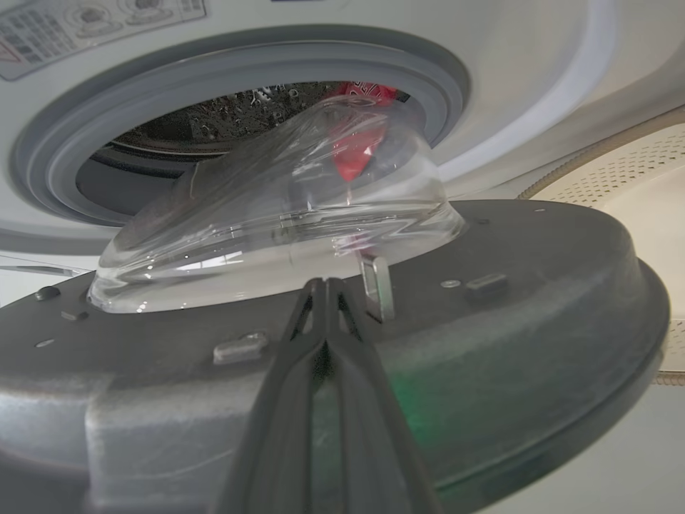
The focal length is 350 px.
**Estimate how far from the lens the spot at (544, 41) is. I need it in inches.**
Around 7.1 inches

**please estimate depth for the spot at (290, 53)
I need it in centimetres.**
Around 15.5 centimetres

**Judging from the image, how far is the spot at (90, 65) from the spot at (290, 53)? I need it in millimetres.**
Around 82 millimetres

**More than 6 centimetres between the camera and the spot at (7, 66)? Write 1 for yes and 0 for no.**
1

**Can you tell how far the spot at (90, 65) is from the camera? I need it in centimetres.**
Around 13.6 centimetres

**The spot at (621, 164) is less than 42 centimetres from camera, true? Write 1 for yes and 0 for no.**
1

